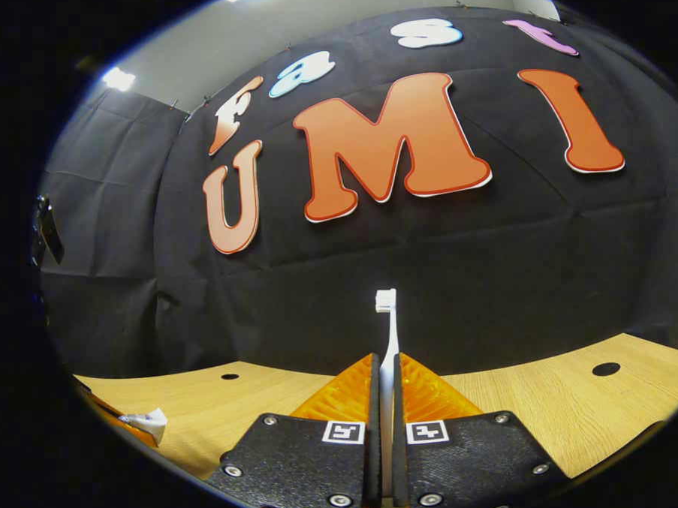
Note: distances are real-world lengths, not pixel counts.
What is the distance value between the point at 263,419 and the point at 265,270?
536 mm

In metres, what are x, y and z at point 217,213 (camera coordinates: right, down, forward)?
(-0.371, -0.135, 0.653)

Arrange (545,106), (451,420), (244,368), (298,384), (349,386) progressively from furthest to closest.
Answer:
1. (244,368)
2. (298,384)
3. (545,106)
4. (349,386)
5. (451,420)

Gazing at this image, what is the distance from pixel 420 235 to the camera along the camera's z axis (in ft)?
1.326

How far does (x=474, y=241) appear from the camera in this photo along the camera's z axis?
14.18 inches

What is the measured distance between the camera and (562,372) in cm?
23.1

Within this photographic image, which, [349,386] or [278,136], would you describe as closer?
[349,386]

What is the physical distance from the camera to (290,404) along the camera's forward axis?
1.305 feet

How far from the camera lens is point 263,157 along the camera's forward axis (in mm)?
548

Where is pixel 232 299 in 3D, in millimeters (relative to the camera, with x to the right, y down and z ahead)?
(-326, 152, 667)

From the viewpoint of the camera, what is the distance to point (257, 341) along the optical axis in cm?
64.2

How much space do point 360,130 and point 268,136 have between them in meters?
0.263

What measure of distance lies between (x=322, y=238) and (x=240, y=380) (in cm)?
49.4

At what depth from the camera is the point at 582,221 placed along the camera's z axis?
9.98 inches

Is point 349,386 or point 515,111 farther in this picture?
point 515,111

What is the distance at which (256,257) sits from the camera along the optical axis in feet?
1.942

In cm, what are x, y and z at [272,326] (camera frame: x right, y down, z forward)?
(-18.1, 21.3, 59.9)

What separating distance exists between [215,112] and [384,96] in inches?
27.60

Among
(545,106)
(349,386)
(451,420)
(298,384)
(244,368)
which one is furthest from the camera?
(244,368)

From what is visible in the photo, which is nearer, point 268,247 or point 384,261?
point 384,261

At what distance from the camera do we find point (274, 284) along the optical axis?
574 millimetres

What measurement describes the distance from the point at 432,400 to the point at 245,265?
0.608m

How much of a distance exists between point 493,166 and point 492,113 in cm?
12.6
